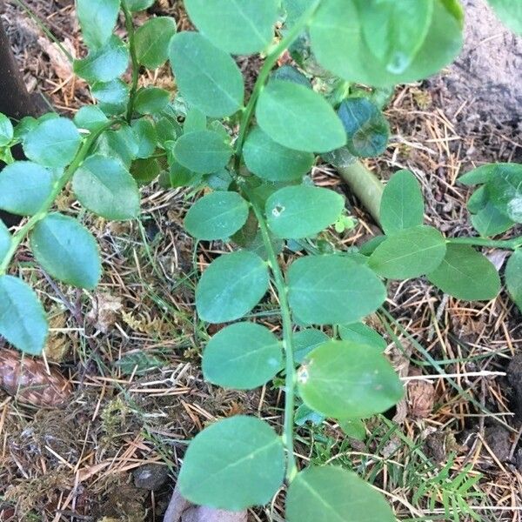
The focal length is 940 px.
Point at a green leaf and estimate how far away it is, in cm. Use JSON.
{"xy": [348, 381], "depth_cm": 23.5}
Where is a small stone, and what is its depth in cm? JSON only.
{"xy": [150, 476], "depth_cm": 41.1}
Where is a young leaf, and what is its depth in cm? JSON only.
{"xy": [233, 465], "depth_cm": 23.1}
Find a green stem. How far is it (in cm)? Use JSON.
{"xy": [286, 344], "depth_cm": 25.3}
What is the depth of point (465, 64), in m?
0.508
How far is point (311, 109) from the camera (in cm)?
23.6
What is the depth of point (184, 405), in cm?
42.5
